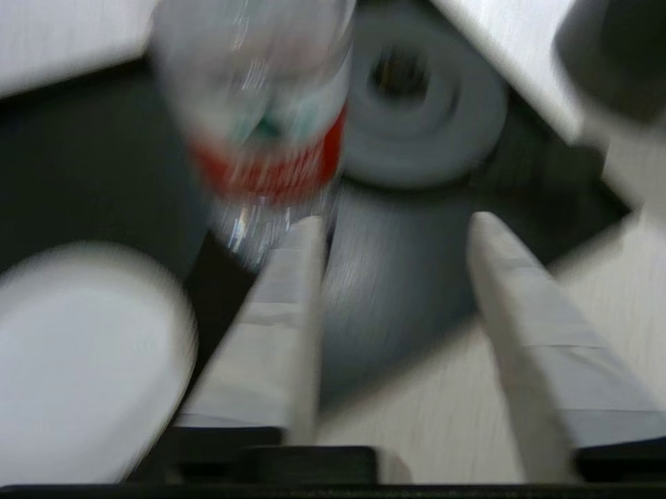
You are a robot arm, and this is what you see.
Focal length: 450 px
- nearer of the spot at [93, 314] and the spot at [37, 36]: the spot at [93, 314]
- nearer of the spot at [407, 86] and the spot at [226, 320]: the spot at [226, 320]
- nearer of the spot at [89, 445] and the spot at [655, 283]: the spot at [89, 445]
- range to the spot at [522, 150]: 279 mm
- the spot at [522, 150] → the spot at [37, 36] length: 337 mm
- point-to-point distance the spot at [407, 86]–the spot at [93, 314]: 219 mm
